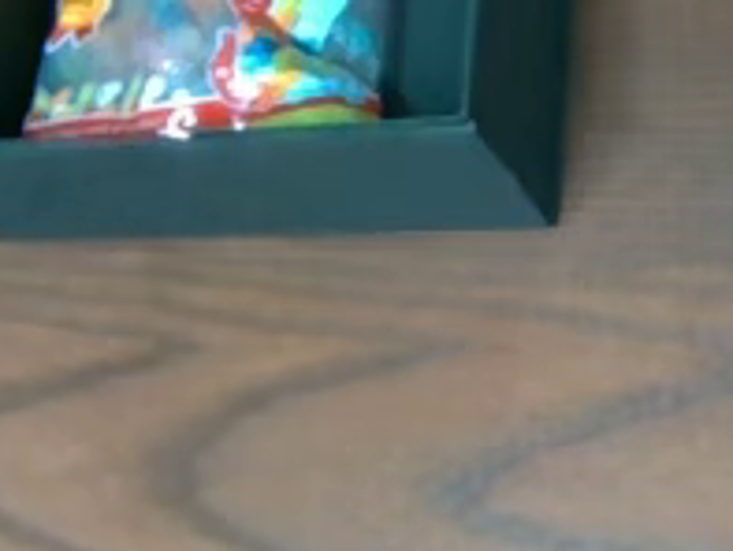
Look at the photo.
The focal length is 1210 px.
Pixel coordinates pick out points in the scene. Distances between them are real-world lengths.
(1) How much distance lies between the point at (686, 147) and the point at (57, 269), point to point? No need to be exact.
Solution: Somewhere around 217 mm.
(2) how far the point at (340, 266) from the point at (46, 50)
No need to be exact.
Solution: The distance is about 130 mm.
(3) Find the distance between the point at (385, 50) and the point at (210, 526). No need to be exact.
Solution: Somewhere around 164 mm.
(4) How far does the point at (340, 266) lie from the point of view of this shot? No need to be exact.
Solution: 395 mm or so.
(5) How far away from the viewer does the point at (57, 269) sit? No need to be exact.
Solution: 437 mm.
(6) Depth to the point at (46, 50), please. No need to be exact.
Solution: 441 mm, roughly.
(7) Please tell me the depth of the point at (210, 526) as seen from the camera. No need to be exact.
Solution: I'd estimate 386 mm.
